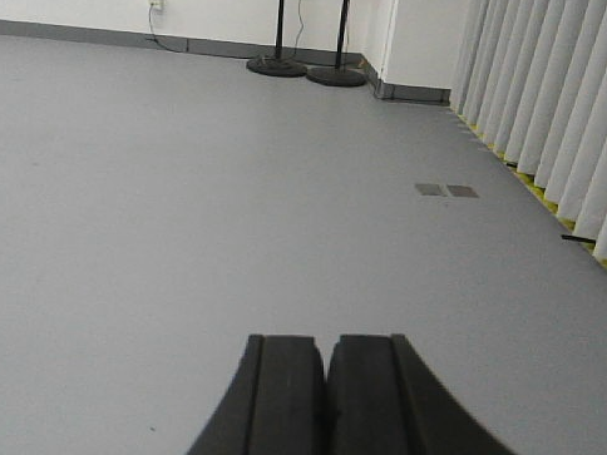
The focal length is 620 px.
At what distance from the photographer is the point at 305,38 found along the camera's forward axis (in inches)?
166.13

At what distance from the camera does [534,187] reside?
264.0 cm

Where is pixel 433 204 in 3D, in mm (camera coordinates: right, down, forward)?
(510, -90, 2415)

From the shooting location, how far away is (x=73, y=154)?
252.3 cm

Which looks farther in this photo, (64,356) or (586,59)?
(586,59)

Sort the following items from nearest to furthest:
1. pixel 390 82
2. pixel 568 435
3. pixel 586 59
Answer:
pixel 568 435, pixel 586 59, pixel 390 82

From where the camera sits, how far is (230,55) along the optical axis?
14.061 feet

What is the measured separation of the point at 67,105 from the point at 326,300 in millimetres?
1925

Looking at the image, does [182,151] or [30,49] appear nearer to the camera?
[182,151]

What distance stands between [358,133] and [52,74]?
174.6cm

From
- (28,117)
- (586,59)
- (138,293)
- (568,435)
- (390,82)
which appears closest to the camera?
(568,435)

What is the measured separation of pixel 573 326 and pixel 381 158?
128.1cm

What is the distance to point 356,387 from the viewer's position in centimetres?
11.3

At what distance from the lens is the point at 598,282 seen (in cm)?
200.6

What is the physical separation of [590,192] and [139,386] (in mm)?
1619

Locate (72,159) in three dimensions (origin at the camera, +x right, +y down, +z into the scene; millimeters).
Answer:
(-908, -268, 2471)

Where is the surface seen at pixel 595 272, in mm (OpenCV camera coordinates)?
(980, 152, 2063)

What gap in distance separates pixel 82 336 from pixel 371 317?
74.8cm

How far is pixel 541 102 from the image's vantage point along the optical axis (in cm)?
254.2

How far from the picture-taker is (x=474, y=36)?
3.29 m

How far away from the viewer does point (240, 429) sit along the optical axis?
0.11m

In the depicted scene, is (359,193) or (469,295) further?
(359,193)

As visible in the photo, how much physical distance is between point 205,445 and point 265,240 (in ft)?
6.39
